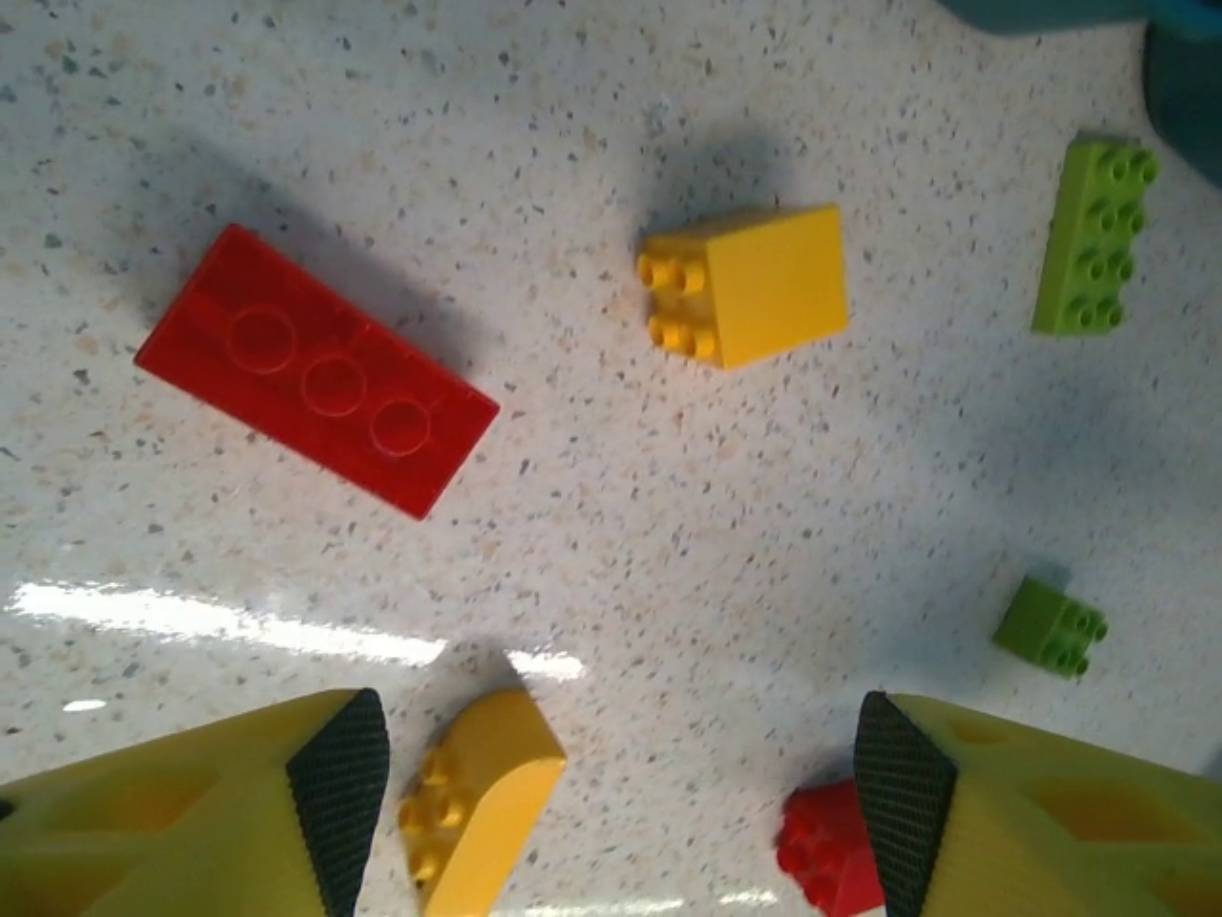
> If I poke the left side of the small green brick at (1104, 176), as seen in the image, does it move closer to the yellow brick at (745, 285)?
no
> Starting above the yellow brick at (745, 285), does the gripper need to move left in the image to reach the small green brick at (1104, 176)?
no
